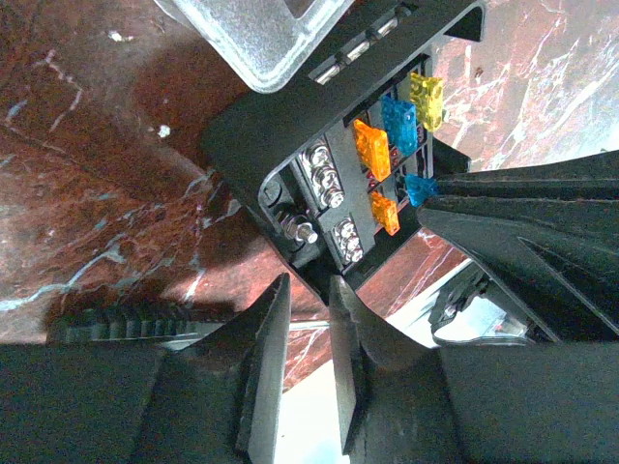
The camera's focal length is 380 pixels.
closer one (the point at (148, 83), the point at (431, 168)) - the point at (148, 83)
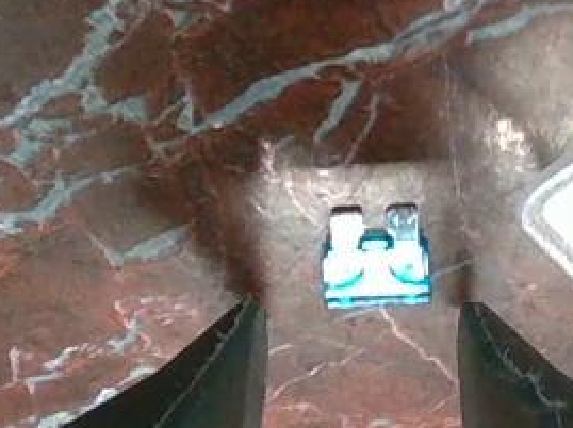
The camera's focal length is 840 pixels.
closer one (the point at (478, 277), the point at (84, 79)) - the point at (84, 79)
